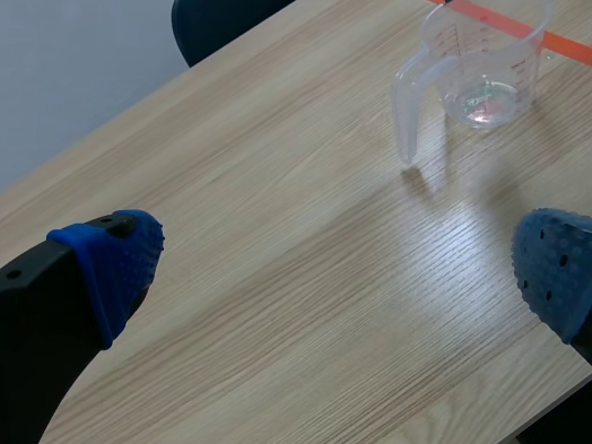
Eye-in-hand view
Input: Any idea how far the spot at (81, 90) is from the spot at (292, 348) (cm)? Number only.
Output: 69.5
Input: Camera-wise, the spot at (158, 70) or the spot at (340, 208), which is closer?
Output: spot at (340, 208)
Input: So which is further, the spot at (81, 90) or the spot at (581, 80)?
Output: spot at (81, 90)
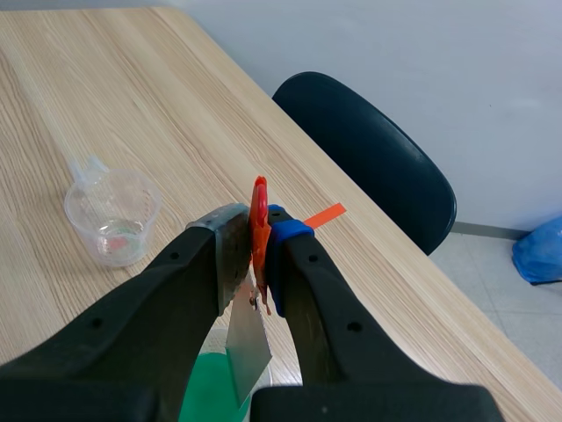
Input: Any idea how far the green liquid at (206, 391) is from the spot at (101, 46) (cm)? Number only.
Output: 64.6
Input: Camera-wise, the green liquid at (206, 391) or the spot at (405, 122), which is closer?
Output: green liquid at (206, 391)
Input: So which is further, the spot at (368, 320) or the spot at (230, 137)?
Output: spot at (230, 137)
